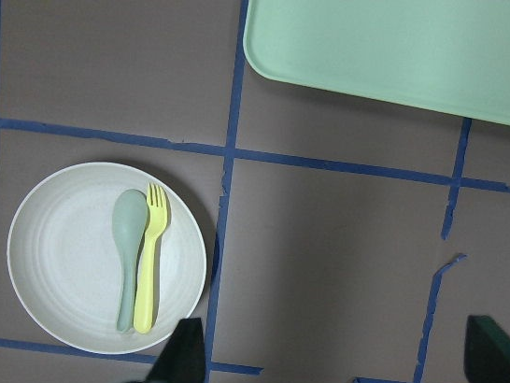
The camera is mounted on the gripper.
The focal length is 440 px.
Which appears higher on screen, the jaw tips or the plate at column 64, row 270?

the plate at column 64, row 270

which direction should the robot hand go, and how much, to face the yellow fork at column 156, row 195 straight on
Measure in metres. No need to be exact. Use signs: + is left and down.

[+0.16, -0.01]

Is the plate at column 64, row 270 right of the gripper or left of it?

left

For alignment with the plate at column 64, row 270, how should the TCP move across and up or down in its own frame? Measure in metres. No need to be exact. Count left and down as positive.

[+0.27, +0.07]

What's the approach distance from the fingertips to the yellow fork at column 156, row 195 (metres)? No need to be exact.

0.28

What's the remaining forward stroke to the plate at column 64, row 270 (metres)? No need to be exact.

0.29

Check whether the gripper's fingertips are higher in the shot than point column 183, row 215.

no

